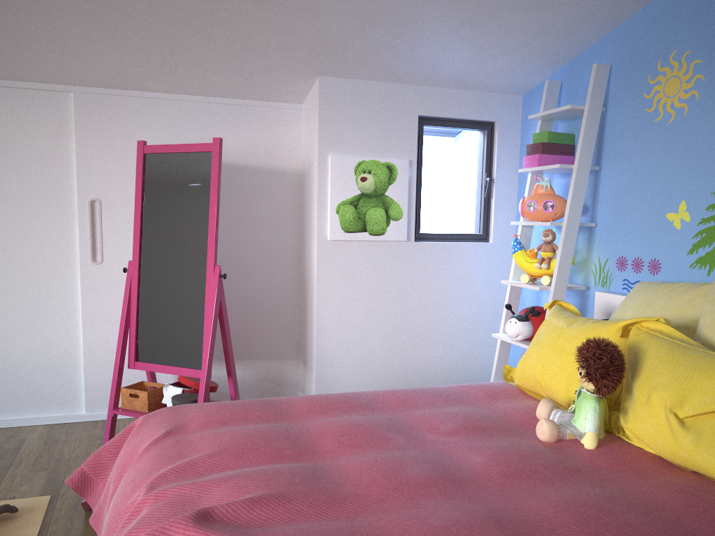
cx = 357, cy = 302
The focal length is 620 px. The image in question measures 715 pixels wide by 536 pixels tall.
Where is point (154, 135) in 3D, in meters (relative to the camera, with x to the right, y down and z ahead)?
(-1.08, -0.89, 3.29)

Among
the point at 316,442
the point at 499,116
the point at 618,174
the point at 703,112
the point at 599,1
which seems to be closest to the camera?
the point at 316,442

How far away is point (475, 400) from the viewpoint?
2.29 metres

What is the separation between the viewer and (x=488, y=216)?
3.62 m

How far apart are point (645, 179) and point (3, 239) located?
310 cm

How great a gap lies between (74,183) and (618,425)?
2.81m

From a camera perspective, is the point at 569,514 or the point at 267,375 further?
the point at 267,375

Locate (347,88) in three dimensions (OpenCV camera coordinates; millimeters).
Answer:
(-53, -1110, 3220)

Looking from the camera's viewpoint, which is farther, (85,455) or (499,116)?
(499,116)

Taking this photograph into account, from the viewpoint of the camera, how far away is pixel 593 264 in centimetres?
301

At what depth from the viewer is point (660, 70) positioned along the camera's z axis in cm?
260

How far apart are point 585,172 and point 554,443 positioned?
155 centimetres

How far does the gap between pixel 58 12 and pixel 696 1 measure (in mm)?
2533

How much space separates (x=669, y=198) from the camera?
2568mm

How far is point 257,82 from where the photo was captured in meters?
3.20

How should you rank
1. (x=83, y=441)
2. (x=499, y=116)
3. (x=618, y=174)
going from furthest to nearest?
(x=499, y=116) → (x=83, y=441) → (x=618, y=174)

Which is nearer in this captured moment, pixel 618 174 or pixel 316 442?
pixel 316 442

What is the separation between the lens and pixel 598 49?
9.69 feet

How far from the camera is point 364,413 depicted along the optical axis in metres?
2.10

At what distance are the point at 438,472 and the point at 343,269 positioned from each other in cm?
187

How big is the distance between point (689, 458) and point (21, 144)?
320 centimetres

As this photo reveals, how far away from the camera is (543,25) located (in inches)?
110

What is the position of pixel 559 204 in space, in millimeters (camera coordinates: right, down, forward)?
(979, -471, 2995)
